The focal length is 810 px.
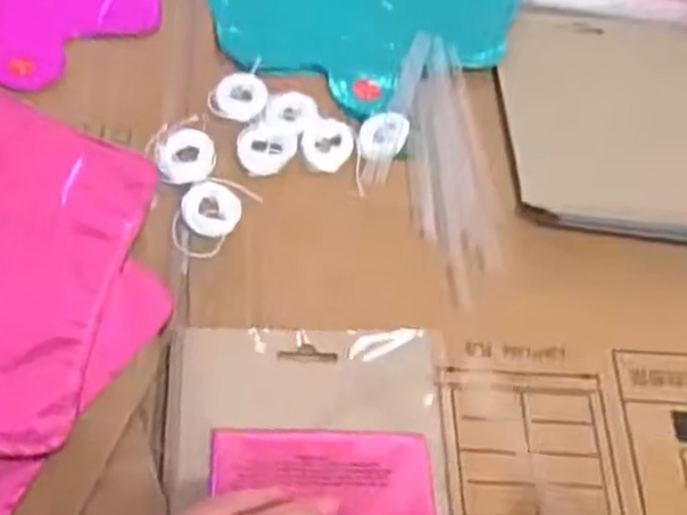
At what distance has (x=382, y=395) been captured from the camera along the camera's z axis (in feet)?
1.205

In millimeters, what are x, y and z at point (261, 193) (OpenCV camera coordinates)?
(-43, -32, 420)

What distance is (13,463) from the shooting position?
31.9 cm

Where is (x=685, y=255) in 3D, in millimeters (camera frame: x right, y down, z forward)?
(173, 1, 444)

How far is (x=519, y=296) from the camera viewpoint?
1.344 ft

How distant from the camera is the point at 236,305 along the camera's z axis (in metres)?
0.384

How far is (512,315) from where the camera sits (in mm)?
404

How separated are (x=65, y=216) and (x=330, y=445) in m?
0.172

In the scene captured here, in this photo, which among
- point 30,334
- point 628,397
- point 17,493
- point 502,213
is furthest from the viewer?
point 502,213

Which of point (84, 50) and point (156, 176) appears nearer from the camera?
point (156, 176)

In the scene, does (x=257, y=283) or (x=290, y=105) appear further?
(x=290, y=105)

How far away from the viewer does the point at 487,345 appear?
393mm

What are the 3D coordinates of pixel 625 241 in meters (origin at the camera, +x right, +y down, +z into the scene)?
(0.142, -0.007, 0.442)

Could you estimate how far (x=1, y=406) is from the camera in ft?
1.090

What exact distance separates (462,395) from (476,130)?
0.523 feet

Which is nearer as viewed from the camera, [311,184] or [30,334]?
[30,334]

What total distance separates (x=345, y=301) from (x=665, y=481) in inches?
6.43

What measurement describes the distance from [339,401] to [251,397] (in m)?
0.039

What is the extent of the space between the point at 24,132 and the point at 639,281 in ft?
1.065

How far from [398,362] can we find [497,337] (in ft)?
0.170

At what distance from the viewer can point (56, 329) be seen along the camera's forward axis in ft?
1.177

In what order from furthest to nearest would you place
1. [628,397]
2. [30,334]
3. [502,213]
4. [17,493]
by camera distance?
[502,213]
[628,397]
[30,334]
[17,493]

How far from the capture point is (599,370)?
1.295 feet
